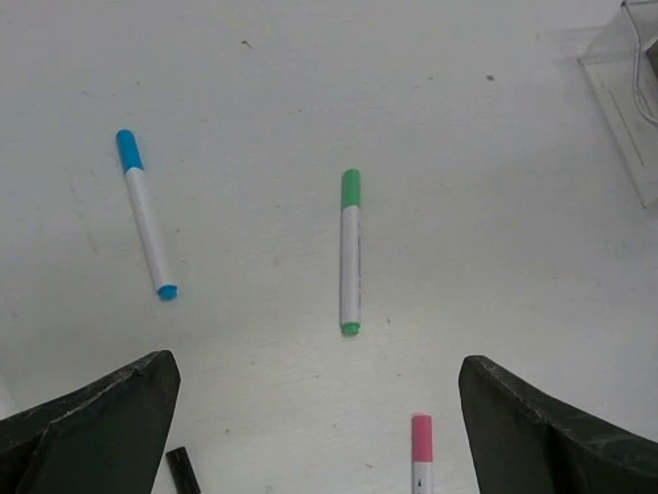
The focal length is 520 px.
what depth is the pink marker at 422,422 at
[A] 34.8 cm [B] 24.0 cm
-> [A] 34.8 cm
For the pink marker at 422,422, what's the left/right correction for the gripper?
[A] 6.3 cm to the right [B] 6.3 cm to the left
-> [A] 6.3 cm to the right
